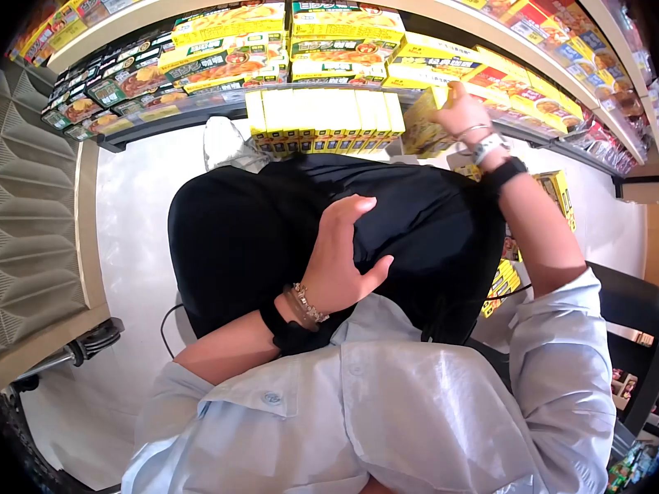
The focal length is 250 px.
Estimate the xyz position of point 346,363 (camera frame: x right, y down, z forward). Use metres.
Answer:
(0.015, 0.105, 0.210)

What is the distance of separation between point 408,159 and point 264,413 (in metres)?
0.540

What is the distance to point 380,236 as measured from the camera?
1.283 feet

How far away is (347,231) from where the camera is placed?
0.241 m

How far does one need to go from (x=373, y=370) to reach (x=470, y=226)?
0.233 m

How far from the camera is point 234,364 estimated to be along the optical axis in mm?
238

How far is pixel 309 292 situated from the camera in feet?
0.871

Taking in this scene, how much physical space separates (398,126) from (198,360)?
0.437 m

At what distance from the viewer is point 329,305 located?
26.5 cm

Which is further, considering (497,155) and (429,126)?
(429,126)

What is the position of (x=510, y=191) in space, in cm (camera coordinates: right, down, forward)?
(19.9, -6.1, 22.2)

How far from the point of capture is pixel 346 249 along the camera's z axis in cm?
24.8

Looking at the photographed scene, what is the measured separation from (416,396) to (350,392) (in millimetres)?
56

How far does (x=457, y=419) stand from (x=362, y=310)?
0.811ft

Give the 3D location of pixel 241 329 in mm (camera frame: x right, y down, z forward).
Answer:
(-100, 93, 265)

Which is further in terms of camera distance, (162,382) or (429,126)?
(429,126)

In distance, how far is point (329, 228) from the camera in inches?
10.02

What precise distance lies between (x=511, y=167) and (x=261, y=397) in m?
0.335

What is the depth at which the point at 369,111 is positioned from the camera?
1.161 feet

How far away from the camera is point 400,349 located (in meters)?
0.211
